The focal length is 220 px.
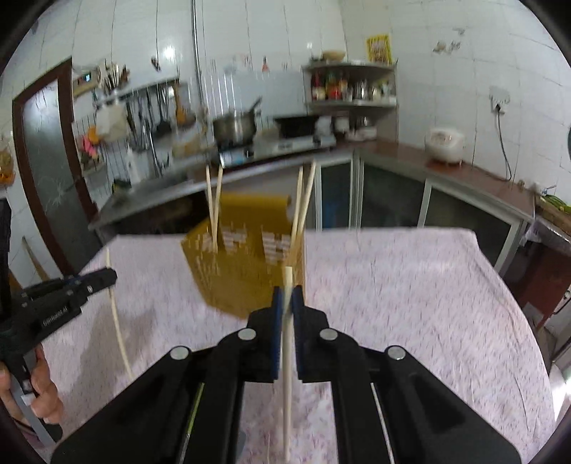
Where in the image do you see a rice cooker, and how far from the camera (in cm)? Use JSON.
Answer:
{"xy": [446, 145], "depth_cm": 87.1}

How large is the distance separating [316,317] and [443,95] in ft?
5.507

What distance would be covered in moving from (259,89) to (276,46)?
1.342 ft

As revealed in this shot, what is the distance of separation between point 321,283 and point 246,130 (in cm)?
100.1

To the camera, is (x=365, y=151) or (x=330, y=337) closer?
(x=330, y=337)

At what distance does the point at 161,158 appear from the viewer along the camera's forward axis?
120.4 cm

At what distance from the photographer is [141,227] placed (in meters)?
0.910

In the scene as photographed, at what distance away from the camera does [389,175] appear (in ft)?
3.680

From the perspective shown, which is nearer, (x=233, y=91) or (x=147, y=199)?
(x=147, y=199)

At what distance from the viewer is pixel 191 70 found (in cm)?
104.8

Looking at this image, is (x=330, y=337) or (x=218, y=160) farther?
(x=218, y=160)

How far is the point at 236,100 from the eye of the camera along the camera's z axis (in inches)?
51.41

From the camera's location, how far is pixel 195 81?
1.102 metres

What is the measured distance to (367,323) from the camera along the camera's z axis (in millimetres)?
287

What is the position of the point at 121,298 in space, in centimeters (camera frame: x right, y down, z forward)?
(-34.0, 13.2, 34.5)

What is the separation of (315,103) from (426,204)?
3.784 ft

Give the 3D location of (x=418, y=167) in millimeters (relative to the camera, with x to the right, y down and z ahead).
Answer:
(648, -327, 902)

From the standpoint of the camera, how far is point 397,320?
0.918 ft
